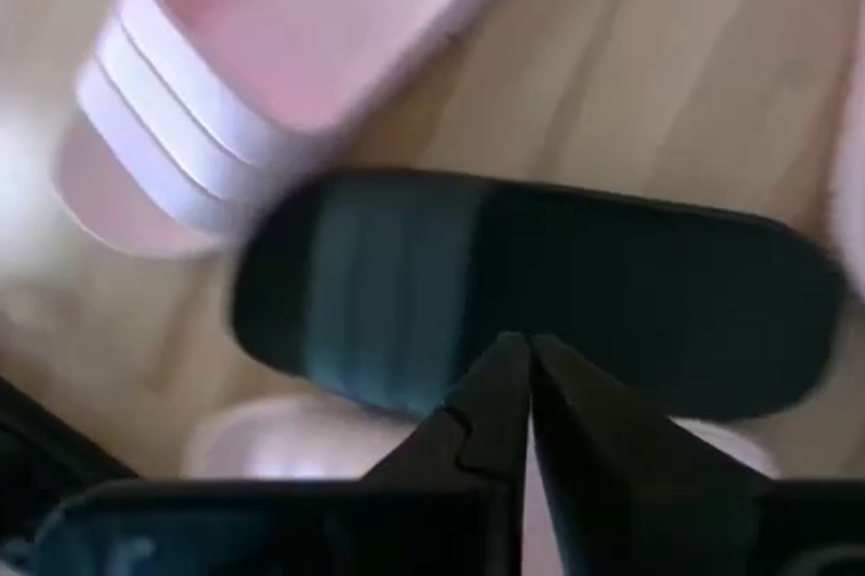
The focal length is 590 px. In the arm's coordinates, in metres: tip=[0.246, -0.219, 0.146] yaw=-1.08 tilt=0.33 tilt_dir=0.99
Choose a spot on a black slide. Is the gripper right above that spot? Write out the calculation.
Black slide: at (543, 294)
Where the gripper would land: (551, 287)
Gap right in the image ≈ -0.002 m
Gap up in the image ≈ -0.002 m
Image right, in the arm's axes = (cos(yaw), sin(yaw)) = (cos(-1.08), sin(-1.08)) = (0.471, -0.882)
Image up, in the arm's axes = (-sin(yaw), cos(yaw)) = (0.882, 0.471)
Move = gap right × image right + gap up × image up = -0.002 × (0.471, -0.882) + (-0.002) × (0.882, 0.471) = (-0.003, 0.001) m
New position = tip + move = (0.246, -0.219) + (-0.003, 0.001) = (0.243, -0.218) m
Length of the move = √((-0.003)² + 0.001²) = 0.003 m
Lined up (within 0.02 m)? 0.003 < 0.02, so yes
